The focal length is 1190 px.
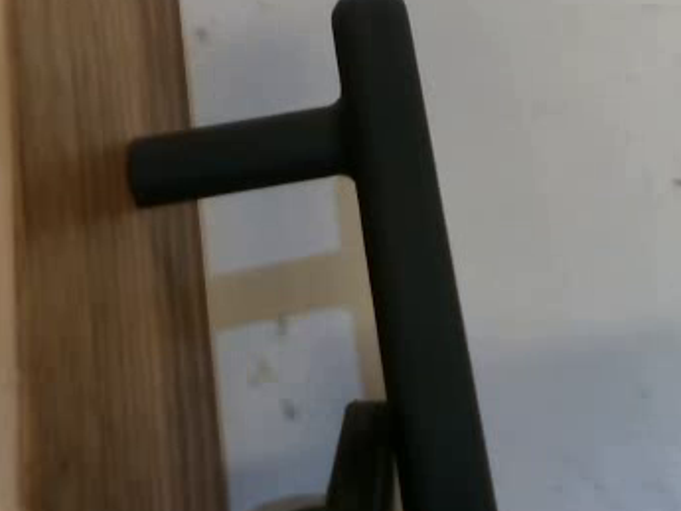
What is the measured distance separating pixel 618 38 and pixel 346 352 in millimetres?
102

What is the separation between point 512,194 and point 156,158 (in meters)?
0.096

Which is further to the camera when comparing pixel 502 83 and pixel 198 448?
pixel 502 83

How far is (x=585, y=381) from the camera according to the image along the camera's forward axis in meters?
0.258

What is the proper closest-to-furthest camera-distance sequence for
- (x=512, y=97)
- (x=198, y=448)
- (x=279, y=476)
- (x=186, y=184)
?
1. (x=186, y=184)
2. (x=198, y=448)
3. (x=279, y=476)
4. (x=512, y=97)

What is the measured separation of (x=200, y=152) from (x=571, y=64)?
0.369 ft

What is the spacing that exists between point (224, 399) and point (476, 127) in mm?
87

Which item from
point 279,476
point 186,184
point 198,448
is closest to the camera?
point 186,184

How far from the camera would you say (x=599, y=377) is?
25.8 cm

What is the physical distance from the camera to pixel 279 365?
27.2 centimetres

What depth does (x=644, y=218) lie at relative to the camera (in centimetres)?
26.9

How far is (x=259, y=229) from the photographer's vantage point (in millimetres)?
285

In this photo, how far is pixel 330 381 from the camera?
0.881ft

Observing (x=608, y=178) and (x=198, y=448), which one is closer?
(x=198, y=448)

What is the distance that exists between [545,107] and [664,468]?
0.090 m

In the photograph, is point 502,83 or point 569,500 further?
point 502,83

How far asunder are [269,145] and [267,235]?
7.3 cm

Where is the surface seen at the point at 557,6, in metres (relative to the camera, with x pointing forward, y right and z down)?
(0.293, 0.054, -0.062)

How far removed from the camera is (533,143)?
0.281 metres

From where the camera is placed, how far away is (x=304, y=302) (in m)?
0.277

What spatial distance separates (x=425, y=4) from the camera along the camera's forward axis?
30.0 centimetres

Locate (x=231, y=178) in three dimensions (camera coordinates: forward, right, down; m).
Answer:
(0.215, -0.019, -0.014)

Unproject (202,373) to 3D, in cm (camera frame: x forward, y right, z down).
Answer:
(25.7, -2.9, 2.5)
